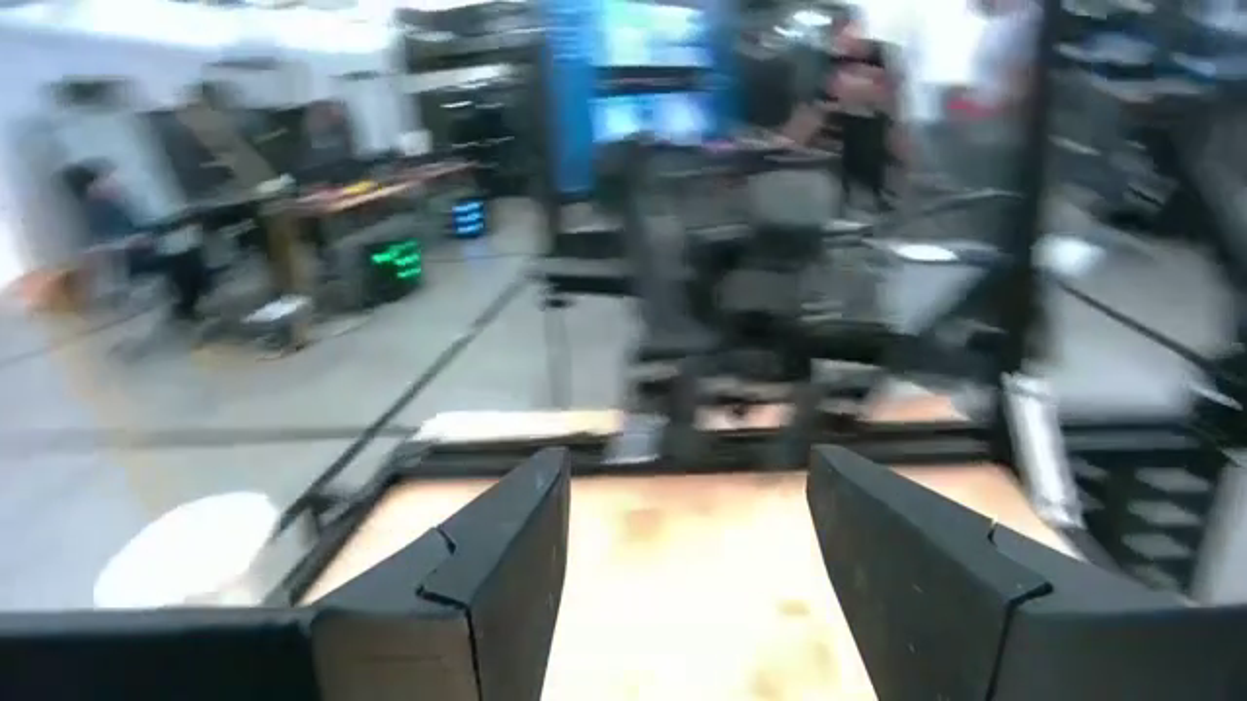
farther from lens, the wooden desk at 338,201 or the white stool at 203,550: the wooden desk
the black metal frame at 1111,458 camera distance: 66.9 cm
